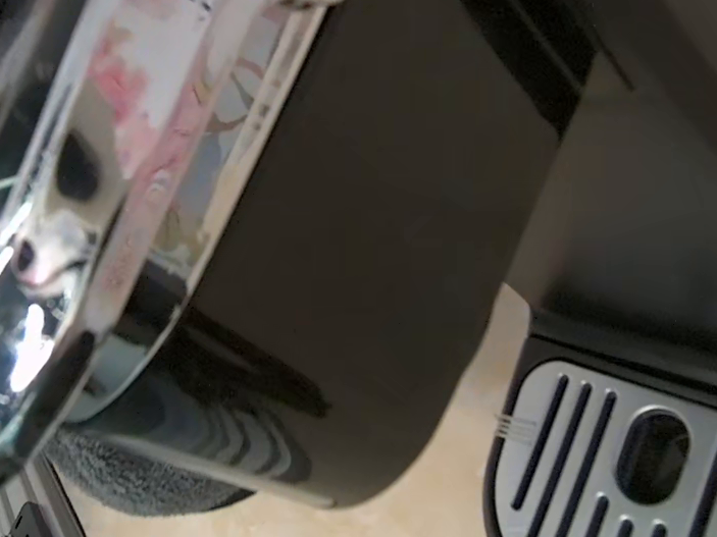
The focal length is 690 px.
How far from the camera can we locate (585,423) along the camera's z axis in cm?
25.4

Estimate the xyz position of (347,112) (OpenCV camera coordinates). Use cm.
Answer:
(-0.2, -1.9, 9.0)

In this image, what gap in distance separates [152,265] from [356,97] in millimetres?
34

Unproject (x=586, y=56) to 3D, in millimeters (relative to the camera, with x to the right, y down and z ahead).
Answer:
(36, -32, 115)

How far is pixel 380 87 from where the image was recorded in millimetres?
92

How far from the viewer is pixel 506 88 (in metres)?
0.10

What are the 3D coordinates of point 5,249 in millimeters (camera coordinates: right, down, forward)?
(-39, -2, 70)

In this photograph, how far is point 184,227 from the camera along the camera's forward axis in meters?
0.08

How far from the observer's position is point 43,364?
7.1cm

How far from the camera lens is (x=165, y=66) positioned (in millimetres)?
72

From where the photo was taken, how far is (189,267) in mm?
79

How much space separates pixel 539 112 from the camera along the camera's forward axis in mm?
111

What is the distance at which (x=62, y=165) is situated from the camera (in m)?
0.07
